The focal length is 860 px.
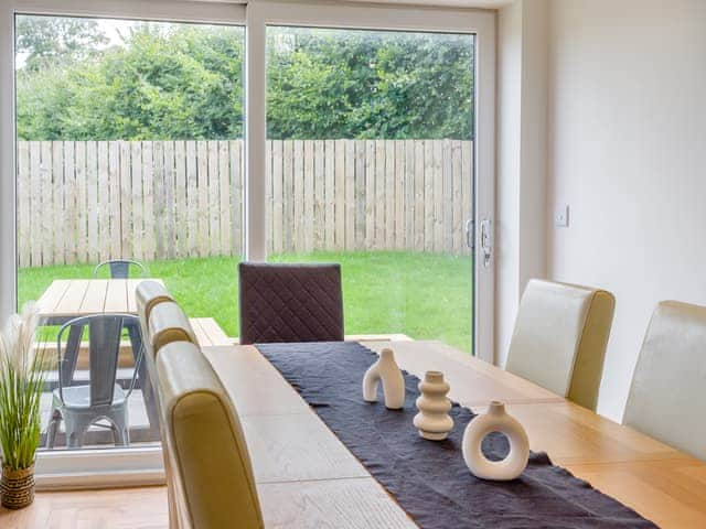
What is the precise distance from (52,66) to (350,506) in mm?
3091

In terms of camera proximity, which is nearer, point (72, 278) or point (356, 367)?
point (356, 367)

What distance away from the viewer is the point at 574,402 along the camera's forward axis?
213 centimetres

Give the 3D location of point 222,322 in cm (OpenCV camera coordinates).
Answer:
(-60, 27, 398)

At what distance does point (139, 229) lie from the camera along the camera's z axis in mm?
3932

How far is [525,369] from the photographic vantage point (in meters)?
2.49

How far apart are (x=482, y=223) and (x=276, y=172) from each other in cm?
104

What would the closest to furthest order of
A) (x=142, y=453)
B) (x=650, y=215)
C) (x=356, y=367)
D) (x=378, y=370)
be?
1. (x=378, y=370)
2. (x=356, y=367)
3. (x=650, y=215)
4. (x=142, y=453)

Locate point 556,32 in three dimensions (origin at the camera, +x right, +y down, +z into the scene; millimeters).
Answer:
(913, -1042, 3861)

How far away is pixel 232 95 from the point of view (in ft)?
13.0

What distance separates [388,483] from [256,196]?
2.70 m

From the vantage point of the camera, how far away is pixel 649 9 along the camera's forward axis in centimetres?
315

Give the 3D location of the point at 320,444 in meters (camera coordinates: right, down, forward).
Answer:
(-0.06, 0.34, 1.62)

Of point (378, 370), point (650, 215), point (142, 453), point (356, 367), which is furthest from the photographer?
point (142, 453)

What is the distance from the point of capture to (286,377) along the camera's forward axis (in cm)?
227

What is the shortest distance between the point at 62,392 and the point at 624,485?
117 inches

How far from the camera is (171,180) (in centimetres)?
394

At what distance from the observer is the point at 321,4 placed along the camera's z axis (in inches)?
155

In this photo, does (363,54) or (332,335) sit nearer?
(332,335)

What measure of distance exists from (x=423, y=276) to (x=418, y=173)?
50 cm

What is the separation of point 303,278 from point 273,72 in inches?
46.0

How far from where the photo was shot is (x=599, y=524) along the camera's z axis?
1209mm

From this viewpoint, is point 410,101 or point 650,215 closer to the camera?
point 650,215
